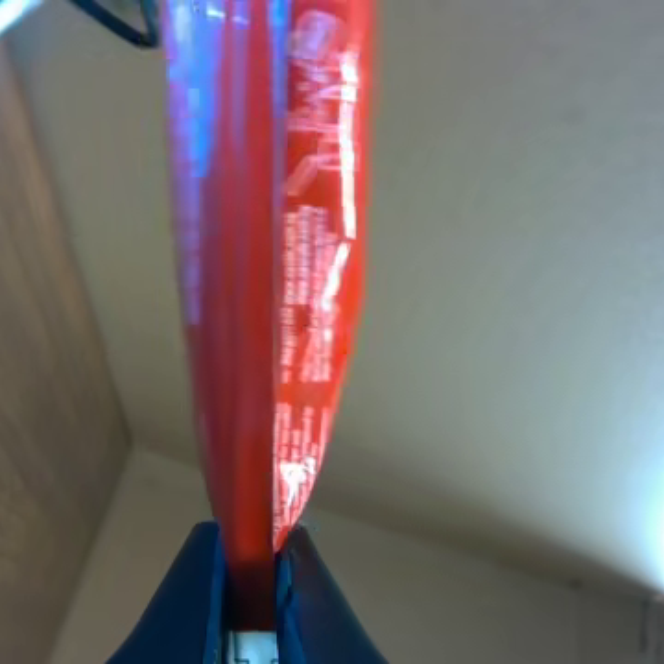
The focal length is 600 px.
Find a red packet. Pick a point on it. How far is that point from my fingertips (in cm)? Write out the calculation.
Where the fingertips would meet: pixel (251, 550), depth ≈ 9.5 cm
Red packet: pixel (268, 58), depth ≈ 6.5 cm
Ahead = object depth - fingertip depth = 6.5 - 9.5 = -3.0 cm
Right of the fingertips ≈ 0.2 cm
Down from the fingertips ≈ -6.4 cm
Distance = √(ahead² + right² + down²) = √((-3.0)² + 0.2² + (-6.4)²) = 7.1 cm
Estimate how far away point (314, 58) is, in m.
0.066
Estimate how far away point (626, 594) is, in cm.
78.8
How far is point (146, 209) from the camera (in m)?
0.301
